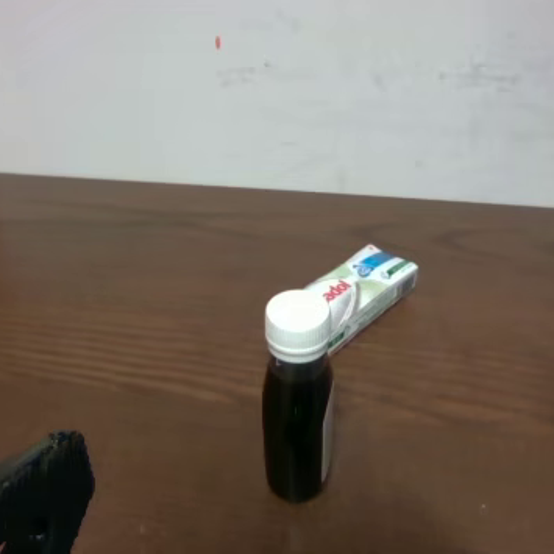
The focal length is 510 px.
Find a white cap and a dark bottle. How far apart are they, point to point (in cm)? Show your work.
White cap: at (300, 325), depth ≈ 22.6 cm
Dark bottle: at (300, 373), depth ≈ 23.4 cm
Difference in the image plane ≈ 2.3 cm
Depth difference = 23.4 - 22.6 = 0.8 cm
Straight-line distance = √(difference in the image plane² + depth difference²) = √(2.3² + 0.8²) = 2.4 cm
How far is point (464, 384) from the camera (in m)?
0.347
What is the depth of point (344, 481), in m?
0.281
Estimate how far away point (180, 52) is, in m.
0.559
